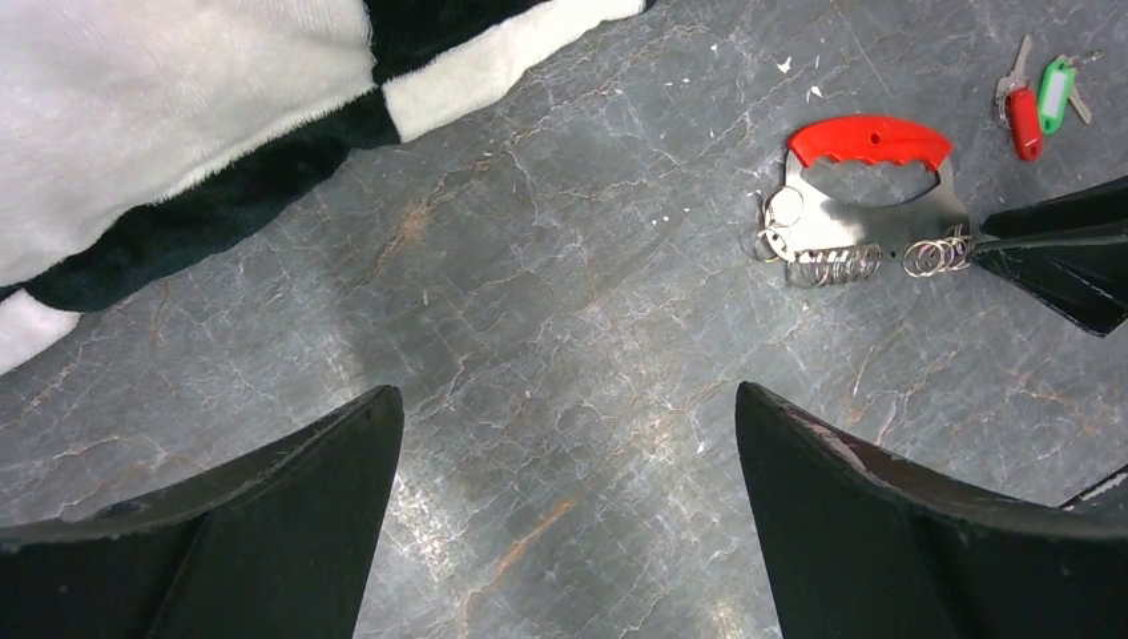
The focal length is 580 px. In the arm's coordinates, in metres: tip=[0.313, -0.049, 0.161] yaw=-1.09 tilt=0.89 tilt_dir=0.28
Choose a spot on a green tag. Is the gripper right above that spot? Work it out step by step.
Green tag: pixel (1055, 92)
Going straight down, the gripper lands at: (499, 352)
Gap right in the picture: about 0.375 m
Gap up in the picture: about 0.165 m
Picture right, in the arm's axes = (cos(yaw), sin(yaw)) = (cos(-1.09), sin(-1.09)) = (0.462, -0.887)
Picture up, in the arm's axes = (-sin(yaw), cos(yaw)) = (0.887, 0.462)
Move = gap right * picture right + gap up * picture up = 0.375 * (0.462, -0.887) + 0.165 * (0.887, 0.462) = (0.320, -0.256) m
Goal = tip + move = (0.313, -0.049) + (0.320, -0.256) = (0.633, -0.305) m
Distance to move = sqrt(0.320^2 + (-0.256)^2) = 0.410 m
Lined up (within 0.02 m)? 0.410 >= 0.02, so no
